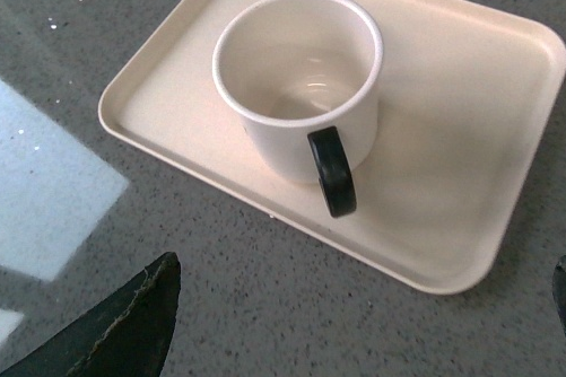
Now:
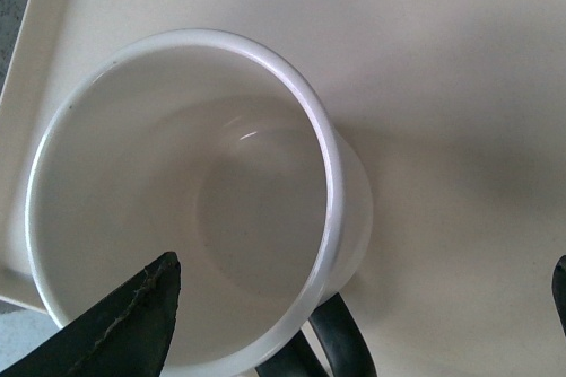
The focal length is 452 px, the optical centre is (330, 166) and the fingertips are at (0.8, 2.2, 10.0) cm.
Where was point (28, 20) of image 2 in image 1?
out of view
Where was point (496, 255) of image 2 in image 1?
[439, 184]
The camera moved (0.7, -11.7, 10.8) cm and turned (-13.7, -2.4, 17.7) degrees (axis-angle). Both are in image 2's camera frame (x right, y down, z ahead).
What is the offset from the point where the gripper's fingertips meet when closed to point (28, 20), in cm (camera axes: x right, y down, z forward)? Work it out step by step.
Match in image 1: out of view, so can't triangulate
Depth ~ 24.2 cm
Right of the camera ~ -16.4 cm
Down from the camera ~ -7.9 cm
From the fingertips = (right, down, depth) - fingertips = (-16.4, -7.9, 24.2) - (0.8, 2.2, 10.0) = (-17.2, -10.1, 14.2) cm
If I closed now, would that point be between the fingertips? no
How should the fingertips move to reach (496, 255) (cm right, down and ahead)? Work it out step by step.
Match in image 1: (439, 184)
Lens distortion: small
Corrected for the turn = (439, 184) rotated by (13.7, 2.4, -17.7) degrees = (446, 37)
Disparity in y = 37 - 255 = -218 px
Pixels from centre = 37 - 166 = -129 px
Depth = (focal length * move down - pixels from centre * move ahead) / disparity = (452 * (-11.7) - (-129) * 10.8) / (-218) = (-5288.4 - (-1393.2)) / (-218) = -3895.2 / (-218) = 17.9 cm
Right of the camera = (x - centre x) * depth / focal length = (496 - 330) * 17.9 / 452 = 6.6 cm
Down from the camera = (y - centre y) * depth / focal length = (255 - 166) * 17.9 / 452 = 3.5 cm
From the fingertips = (right, down, depth) - fingertips = (6.6, 3.5, 17.9) - (0.8, 2.2, 10.0) = (5.8, 1.3, 7.9) cm
If I closed now, would that point be between the fingertips? no
